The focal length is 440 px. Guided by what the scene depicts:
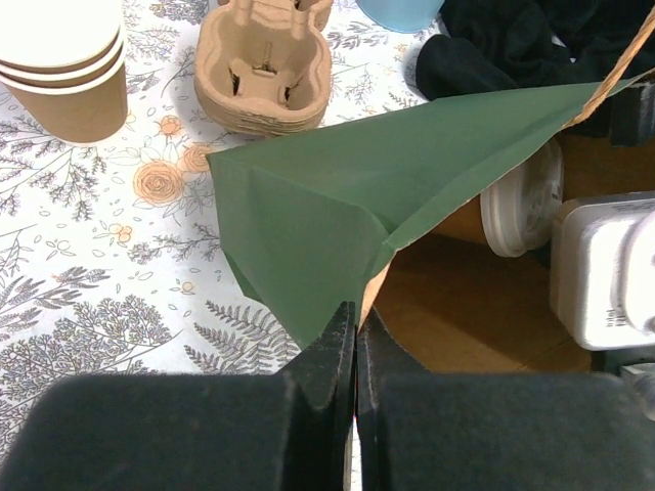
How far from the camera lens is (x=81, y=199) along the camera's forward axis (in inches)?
14.27

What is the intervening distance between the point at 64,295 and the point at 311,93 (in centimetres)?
24.3

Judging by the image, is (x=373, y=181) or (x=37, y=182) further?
(x=37, y=182)

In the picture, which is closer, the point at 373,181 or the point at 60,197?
the point at 373,181

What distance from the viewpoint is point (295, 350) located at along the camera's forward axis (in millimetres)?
363

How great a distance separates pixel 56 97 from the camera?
0.965 feet

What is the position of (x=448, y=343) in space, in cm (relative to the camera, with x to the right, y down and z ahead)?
(6.6, 5.3, 23.3)

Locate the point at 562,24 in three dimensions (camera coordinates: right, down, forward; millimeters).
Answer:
(269, -254, 480)

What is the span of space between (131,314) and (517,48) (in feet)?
1.487

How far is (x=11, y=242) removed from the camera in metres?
0.341

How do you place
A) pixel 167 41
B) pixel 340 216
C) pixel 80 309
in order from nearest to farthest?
pixel 340 216, pixel 80 309, pixel 167 41

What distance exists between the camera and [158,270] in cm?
35.9

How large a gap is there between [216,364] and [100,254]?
4.85 inches

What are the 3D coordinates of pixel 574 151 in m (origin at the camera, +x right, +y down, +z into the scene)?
(0.137, -0.052, 0.231)

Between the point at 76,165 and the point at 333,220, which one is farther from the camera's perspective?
the point at 76,165

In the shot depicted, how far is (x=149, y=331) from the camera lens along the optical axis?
343 mm

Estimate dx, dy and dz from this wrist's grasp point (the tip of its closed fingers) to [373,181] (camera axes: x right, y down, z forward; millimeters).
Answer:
(5, -43, 6)

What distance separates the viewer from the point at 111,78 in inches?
12.13

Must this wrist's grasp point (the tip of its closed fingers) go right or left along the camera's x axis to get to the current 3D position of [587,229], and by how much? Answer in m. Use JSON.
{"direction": "right", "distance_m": 0.060}

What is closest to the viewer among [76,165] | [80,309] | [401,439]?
[401,439]

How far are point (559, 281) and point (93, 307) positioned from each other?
323 millimetres

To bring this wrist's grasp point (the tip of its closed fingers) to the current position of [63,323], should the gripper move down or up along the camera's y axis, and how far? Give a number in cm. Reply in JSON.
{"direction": "down", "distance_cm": 3.6}

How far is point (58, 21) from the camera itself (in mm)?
278

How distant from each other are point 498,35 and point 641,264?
1.458 feet

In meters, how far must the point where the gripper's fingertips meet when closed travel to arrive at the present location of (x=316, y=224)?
0.034

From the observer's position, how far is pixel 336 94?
0.455 m

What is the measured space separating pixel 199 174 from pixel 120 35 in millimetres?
123
